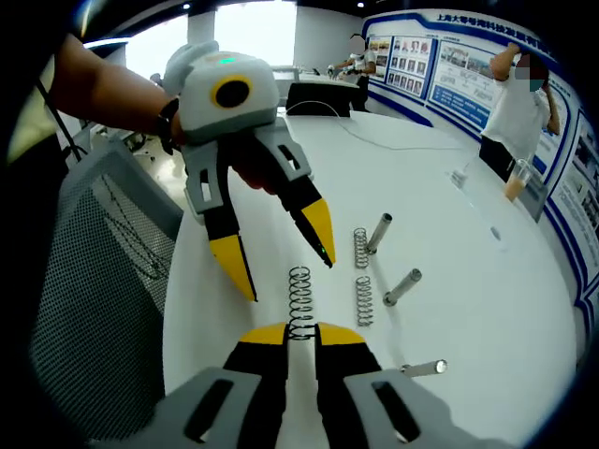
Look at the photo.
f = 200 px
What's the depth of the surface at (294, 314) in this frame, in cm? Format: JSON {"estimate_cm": 17.9}
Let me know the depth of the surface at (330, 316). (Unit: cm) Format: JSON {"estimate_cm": 17.7}
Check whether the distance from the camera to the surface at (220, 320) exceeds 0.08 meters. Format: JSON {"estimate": true}
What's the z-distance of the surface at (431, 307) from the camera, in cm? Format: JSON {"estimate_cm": 18.4}
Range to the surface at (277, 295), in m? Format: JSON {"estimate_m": 0.190}
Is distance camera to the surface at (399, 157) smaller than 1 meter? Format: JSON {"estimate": true}
